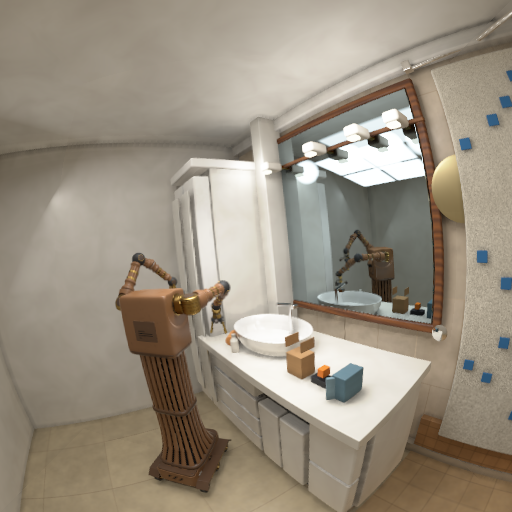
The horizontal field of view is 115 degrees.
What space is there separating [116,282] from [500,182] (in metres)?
2.815

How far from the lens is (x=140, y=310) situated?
1.255 m

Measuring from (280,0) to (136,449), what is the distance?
3.100 m

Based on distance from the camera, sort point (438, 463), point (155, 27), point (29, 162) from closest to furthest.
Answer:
1. point (155, 27)
2. point (438, 463)
3. point (29, 162)

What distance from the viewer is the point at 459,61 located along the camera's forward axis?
2.406 feet

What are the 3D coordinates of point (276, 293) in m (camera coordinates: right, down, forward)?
(0.172, 0.315, 2.122)

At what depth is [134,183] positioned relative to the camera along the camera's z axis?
7.126 ft

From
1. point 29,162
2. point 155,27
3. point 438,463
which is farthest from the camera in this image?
point 29,162

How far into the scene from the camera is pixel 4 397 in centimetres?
116.2

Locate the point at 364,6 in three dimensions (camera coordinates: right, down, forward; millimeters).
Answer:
(513, -1180, 712)

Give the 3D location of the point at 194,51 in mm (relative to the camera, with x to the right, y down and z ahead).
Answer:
(-337, -1120, 1056)

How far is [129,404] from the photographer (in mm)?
2090

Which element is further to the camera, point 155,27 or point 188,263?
point 188,263

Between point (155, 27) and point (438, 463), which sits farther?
point (438, 463)

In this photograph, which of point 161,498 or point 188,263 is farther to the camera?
point 188,263

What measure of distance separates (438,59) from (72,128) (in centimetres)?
261.9

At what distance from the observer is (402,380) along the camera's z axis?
100.8 centimetres

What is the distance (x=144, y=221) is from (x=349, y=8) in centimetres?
228.1

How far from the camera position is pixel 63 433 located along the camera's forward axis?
1.537 meters

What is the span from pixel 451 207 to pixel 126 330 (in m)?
1.894

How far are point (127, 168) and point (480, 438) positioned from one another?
3.438 m

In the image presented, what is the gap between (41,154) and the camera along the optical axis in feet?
5.346

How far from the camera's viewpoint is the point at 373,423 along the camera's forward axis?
2.540 ft
